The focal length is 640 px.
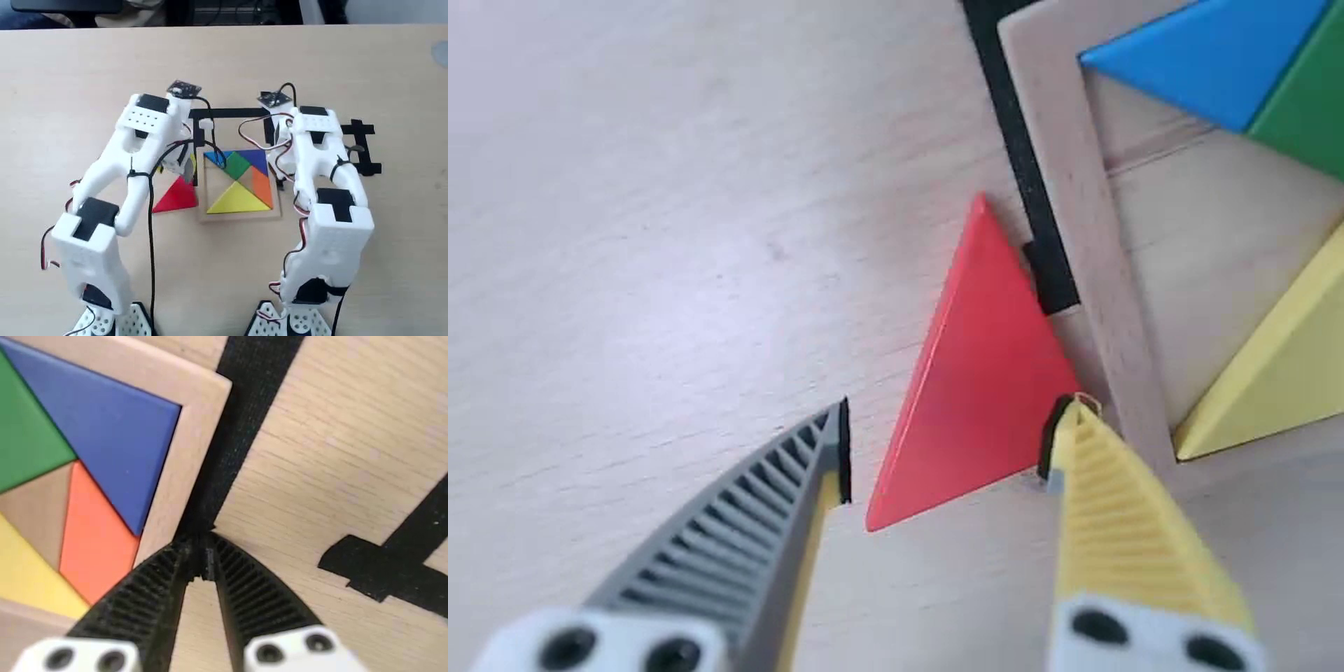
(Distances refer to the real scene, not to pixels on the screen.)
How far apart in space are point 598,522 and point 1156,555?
151 mm

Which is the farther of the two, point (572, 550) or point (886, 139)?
point (572, 550)

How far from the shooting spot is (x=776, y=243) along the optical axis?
5.40 inches

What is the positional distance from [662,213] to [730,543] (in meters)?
0.076

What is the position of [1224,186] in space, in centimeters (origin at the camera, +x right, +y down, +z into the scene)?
(6.9, -2.8, 12.9)

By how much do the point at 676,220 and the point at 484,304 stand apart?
52mm

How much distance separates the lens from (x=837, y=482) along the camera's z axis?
0.366ft

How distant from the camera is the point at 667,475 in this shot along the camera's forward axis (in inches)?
6.73

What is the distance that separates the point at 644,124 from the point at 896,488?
0.340 ft

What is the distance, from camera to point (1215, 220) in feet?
0.435

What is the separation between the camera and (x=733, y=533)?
0.089 meters

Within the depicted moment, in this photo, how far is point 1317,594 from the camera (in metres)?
0.193

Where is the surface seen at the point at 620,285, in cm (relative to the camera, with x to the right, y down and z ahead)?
(-5.9, -0.9, 14.4)

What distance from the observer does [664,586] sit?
81 millimetres

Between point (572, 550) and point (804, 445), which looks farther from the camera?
point (572, 550)

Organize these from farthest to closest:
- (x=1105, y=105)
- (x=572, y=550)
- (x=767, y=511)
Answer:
(x=572, y=550), (x=1105, y=105), (x=767, y=511)

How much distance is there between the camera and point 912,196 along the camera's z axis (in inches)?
5.17

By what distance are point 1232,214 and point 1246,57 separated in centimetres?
3.2

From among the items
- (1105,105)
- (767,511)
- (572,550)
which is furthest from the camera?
(572,550)

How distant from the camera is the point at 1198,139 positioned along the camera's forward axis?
0.408 ft

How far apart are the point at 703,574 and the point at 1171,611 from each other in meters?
0.059

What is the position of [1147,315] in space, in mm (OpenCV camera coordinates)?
(60, -3, 144)

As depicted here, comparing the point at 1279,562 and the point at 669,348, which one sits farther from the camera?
the point at 1279,562
